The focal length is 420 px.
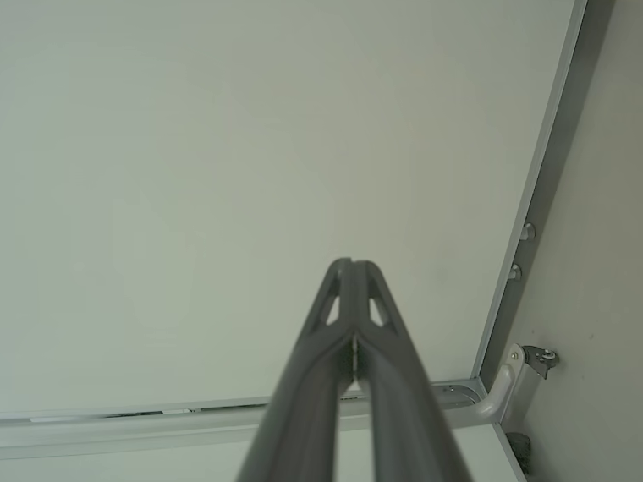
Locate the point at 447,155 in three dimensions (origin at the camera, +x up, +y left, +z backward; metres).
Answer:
(0.137, -0.203, -0.653)

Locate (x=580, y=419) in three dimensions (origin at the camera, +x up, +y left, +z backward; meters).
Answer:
(-0.297, -0.429, -0.663)

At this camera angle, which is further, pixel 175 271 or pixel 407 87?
pixel 175 271

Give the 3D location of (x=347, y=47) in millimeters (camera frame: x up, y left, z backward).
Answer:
(267, -36, -568)

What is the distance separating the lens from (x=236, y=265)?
29.07 inches

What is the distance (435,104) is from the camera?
2.003 feet

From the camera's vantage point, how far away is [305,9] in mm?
542

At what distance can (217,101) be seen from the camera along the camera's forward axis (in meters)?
0.595

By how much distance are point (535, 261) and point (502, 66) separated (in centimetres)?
39.5

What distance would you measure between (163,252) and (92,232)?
112 millimetres

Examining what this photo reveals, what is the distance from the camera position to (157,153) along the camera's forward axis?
0.626m

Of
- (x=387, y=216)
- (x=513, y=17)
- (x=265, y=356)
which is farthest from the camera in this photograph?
(x=265, y=356)

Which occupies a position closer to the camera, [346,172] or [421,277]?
[346,172]

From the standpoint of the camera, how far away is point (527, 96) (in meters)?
0.606

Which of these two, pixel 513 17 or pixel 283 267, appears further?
pixel 283 267

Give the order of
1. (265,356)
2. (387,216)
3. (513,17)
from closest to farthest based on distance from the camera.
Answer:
(513,17), (387,216), (265,356)

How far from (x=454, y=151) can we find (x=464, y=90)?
3.70 inches

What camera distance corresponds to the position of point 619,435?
575mm

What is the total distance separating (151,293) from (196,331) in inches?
4.57

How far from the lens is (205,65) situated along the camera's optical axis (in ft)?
1.872

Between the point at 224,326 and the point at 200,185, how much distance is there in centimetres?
28.9

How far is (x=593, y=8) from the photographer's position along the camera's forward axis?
610 mm

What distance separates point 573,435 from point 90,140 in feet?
2.951
